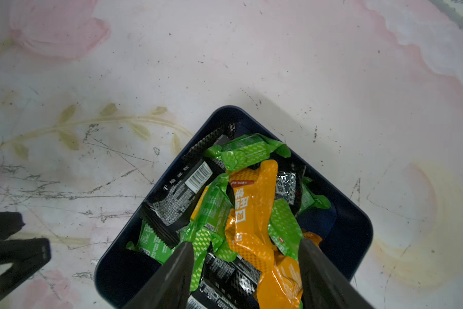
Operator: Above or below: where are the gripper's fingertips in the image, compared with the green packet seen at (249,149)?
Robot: below
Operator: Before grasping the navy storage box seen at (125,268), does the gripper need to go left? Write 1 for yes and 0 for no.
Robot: 1
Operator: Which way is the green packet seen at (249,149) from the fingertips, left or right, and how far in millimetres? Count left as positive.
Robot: -3
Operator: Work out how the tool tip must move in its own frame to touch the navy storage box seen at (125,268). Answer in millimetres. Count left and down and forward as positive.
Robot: [117, 83, 40]
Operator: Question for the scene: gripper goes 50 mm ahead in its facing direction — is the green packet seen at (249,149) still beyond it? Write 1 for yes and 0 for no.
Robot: 1
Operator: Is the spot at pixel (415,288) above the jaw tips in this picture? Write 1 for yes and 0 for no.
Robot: 0
